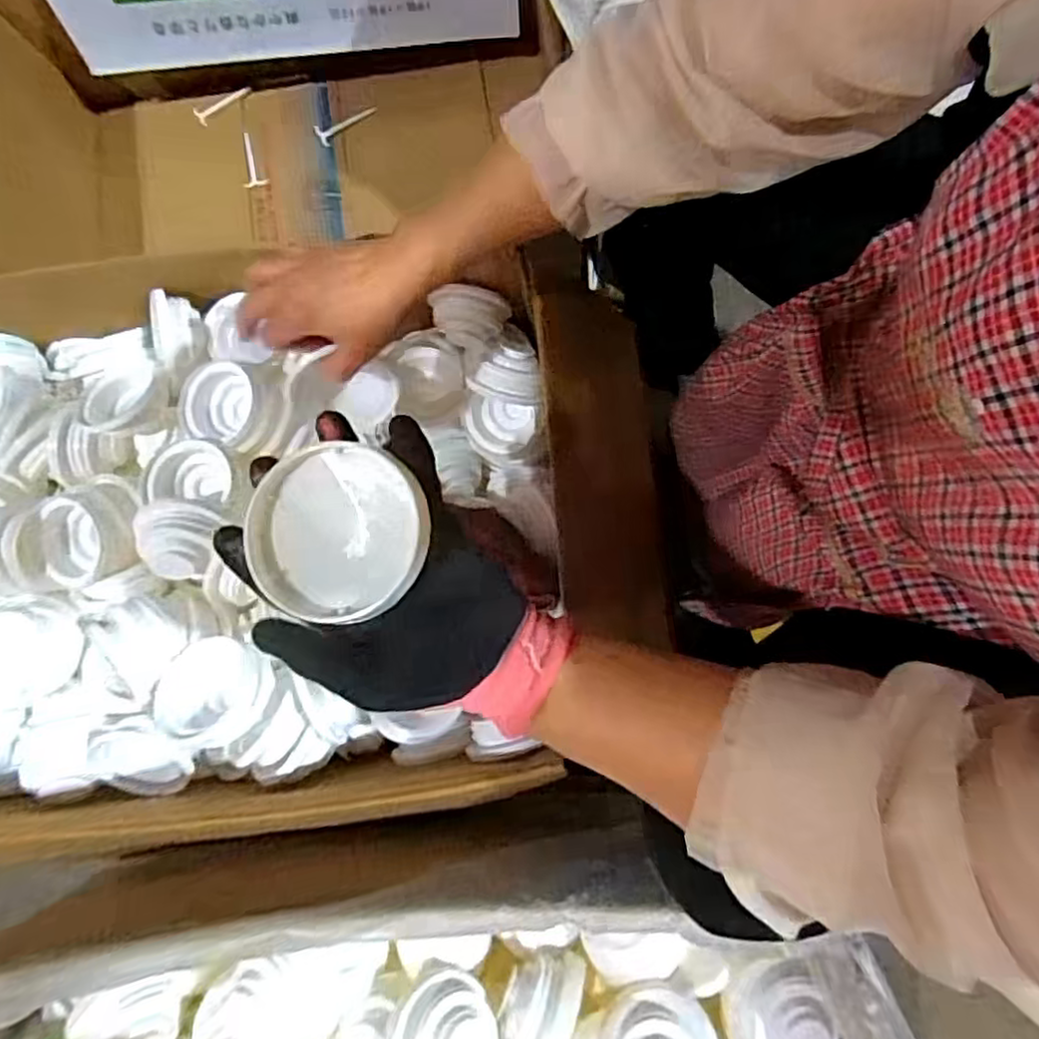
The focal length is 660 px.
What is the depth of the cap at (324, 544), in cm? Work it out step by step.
Opposite edges: (241, 532), (431, 532)
True size ≈ 9.6 cm
Size in pixels = 431 - 241 = 190 px
Depth = focal length · true size / size in pixels = 660 · 9.6 / 190 = 33.3 cm
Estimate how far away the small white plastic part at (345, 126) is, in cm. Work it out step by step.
Opposite edges: (315, 135), (376, 112)
True size ≈ 9.6 cm
Size in pixels = √((376 - 315)² + (135 - 112)²) = 65 px
Depth = focal length · true size / size in pixels = 660 · 9.6 / 65 = 97.5 cm
